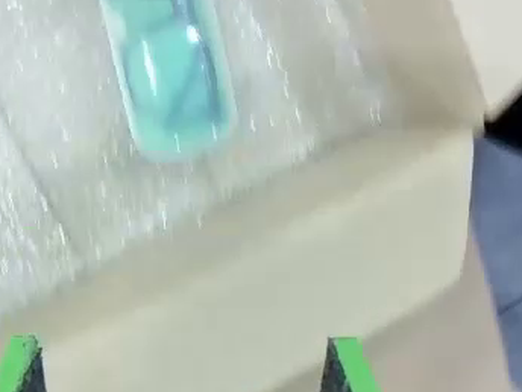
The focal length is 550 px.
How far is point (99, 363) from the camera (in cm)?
25.9
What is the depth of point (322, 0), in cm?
31.6
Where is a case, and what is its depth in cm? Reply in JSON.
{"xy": [160, 23], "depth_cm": 28.7}
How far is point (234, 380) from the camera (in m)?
0.309
